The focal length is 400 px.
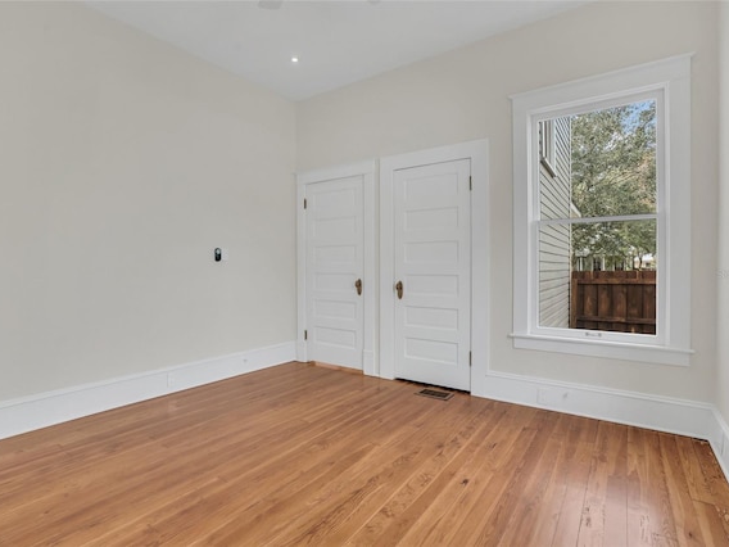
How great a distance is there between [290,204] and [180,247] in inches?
61.2

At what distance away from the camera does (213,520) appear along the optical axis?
179 cm

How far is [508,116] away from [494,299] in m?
1.59

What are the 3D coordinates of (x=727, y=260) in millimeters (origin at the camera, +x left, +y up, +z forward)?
(-2156, 81, 2454)

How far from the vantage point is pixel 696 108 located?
109 inches

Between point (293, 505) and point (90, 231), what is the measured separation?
8.56 feet

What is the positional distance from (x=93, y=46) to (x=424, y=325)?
3689 millimetres

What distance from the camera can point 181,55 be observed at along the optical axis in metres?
3.72

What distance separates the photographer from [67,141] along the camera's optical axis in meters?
2.96

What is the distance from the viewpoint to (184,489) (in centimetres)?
204

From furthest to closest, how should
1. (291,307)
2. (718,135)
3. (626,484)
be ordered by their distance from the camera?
(291,307) > (718,135) > (626,484)

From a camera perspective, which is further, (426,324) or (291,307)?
(291,307)

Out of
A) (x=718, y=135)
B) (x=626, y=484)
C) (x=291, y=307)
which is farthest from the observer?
(x=291, y=307)

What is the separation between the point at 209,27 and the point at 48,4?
1133 mm

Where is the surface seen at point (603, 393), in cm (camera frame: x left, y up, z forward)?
(-178, -90, 305)

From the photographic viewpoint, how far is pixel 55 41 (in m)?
2.90

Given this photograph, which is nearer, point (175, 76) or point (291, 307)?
point (175, 76)

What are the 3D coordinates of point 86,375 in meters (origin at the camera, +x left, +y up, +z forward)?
(2.18, -0.80, 3.06)

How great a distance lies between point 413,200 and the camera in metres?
4.01

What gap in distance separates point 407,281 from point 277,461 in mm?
2211

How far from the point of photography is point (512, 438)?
272 cm

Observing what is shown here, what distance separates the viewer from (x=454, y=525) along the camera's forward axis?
1.78m
